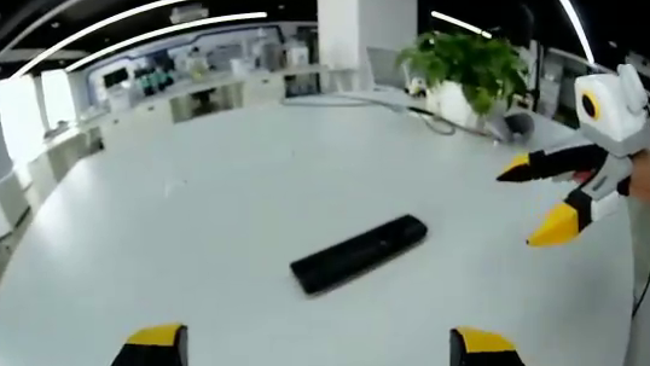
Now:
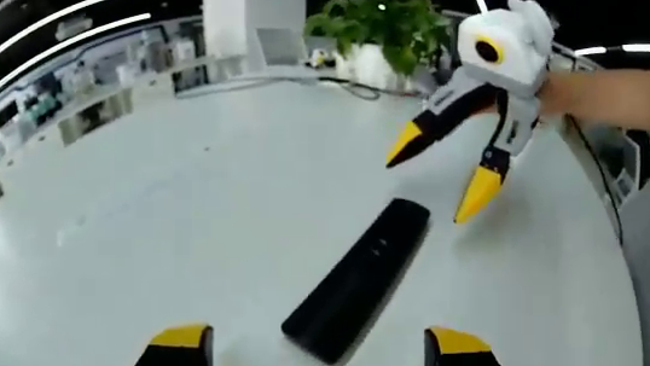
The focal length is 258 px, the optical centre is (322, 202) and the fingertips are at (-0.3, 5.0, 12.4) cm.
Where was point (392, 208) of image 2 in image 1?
[400, 220]
